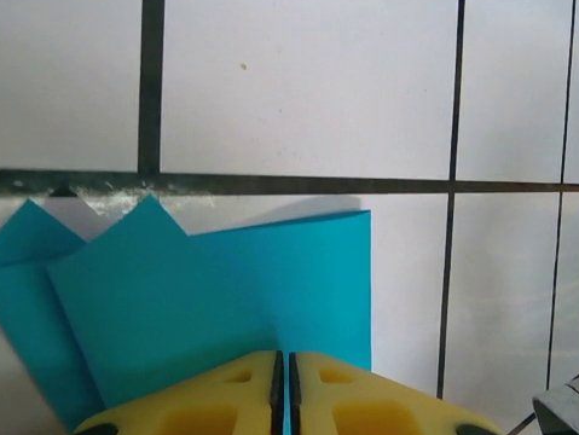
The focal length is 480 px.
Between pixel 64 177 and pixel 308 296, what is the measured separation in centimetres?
5.6

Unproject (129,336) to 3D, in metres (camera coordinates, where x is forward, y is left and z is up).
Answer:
(0.077, 0.026, -0.019)

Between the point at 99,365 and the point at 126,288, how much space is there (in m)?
0.012

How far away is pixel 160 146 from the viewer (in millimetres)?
78

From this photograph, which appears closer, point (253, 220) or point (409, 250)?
point (253, 220)

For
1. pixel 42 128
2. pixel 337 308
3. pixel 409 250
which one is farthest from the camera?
pixel 409 250

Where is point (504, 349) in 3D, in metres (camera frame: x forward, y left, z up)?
(0.185, -0.082, -0.050)

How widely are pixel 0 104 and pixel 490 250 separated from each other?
154 mm

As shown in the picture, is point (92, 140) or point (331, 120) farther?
point (331, 120)

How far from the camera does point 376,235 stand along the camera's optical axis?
0.400 feet

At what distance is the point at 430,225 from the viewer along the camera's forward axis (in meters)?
0.140

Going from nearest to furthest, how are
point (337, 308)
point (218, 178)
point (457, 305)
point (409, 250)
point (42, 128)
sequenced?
point (42, 128)
point (218, 178)
point (337, 308)
point (409, 250)
point (457, 305)

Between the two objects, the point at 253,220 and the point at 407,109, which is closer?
the point at 253,220

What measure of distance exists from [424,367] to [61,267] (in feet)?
0.368

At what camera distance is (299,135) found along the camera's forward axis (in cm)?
10.0

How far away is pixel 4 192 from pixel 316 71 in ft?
0.213

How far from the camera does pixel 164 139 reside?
7.9 centimetres

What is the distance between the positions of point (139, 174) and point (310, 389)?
43 mm

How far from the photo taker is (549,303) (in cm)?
21.7

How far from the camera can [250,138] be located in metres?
0.091

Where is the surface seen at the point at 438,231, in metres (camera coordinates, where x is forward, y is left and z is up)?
(0.143, -0.044, -0.004)

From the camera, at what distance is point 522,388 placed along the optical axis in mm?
202

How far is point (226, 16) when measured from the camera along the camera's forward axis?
0.277ft
